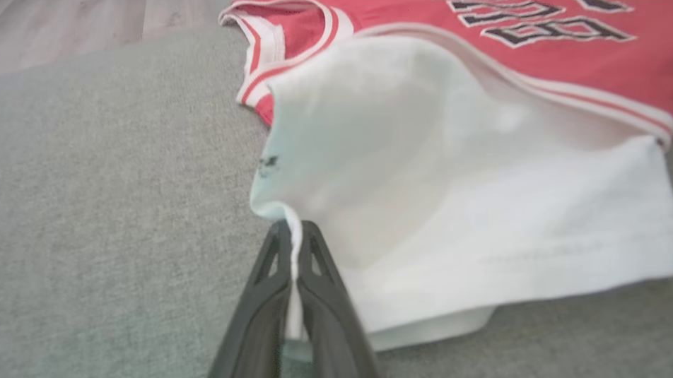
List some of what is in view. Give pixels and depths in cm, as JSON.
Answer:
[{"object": "white hem", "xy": [296, 241], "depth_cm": 9.3}]

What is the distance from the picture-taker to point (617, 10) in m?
0.20

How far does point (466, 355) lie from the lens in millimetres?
88

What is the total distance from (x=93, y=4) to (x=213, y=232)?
6.049 ft

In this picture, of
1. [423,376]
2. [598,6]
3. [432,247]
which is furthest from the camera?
[598,6]

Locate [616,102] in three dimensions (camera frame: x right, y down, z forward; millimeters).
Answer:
(95, -29, 128)

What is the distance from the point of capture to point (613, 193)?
0.354 feet

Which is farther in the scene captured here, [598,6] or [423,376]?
[598,6]

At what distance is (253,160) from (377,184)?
51 mm

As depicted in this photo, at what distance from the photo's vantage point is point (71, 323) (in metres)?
0.09

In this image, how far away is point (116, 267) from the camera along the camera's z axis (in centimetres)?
10.5

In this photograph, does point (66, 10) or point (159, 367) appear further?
point (66, 10)

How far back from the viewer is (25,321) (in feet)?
0.30

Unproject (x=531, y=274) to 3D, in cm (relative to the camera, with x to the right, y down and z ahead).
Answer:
(5.3, 2.3, 9.8)

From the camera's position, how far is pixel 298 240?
0.305 feet

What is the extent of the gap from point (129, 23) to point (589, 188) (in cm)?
154.3

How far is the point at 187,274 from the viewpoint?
0.10m

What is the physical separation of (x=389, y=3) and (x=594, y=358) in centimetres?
21.7
